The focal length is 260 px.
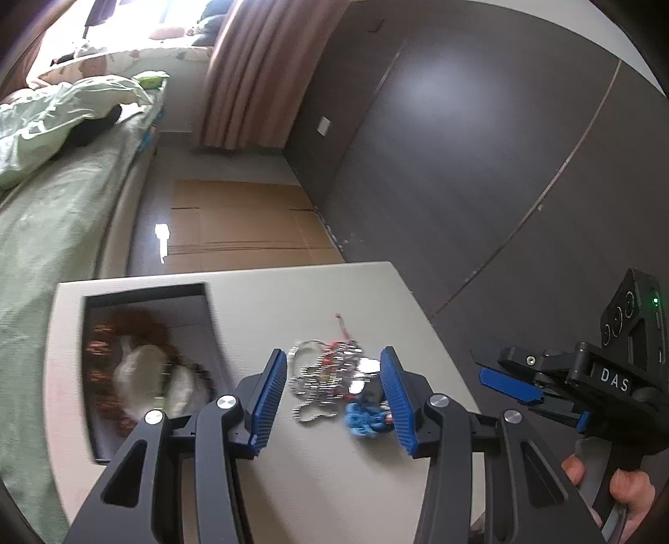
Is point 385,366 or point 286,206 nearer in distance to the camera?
point 385,366

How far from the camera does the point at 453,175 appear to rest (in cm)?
61.9

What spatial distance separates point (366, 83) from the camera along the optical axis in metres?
0.838

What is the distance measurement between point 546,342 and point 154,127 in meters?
1.512

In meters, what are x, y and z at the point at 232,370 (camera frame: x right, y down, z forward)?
(-0.088, 0.072, 0.201)

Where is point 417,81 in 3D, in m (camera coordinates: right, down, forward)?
(0.285, -0.704, 0.640)

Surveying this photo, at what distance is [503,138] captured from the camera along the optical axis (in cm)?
46.9

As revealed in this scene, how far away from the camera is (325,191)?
1168mm

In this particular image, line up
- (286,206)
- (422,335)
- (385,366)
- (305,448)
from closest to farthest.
(385,366) < (305,448) < (422,335) < (286,206)

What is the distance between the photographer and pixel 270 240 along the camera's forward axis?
3.268ft

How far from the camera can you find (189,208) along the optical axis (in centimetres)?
93.1

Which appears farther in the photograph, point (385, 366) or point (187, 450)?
point (385, 366)

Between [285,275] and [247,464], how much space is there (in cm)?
20.3

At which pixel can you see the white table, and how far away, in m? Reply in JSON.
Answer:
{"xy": [293, 306], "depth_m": 0.271}

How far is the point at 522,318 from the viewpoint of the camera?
49.8cm

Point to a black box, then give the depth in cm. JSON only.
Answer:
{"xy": [190, 322], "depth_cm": 19.9}

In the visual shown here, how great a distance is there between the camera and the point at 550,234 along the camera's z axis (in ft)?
1.370

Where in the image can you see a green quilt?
(46,176)

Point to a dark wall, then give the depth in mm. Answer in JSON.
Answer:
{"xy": [481, 159], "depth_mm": 538}

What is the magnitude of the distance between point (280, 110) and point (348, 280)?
1.421 metres

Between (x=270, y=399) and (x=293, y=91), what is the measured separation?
1.616m
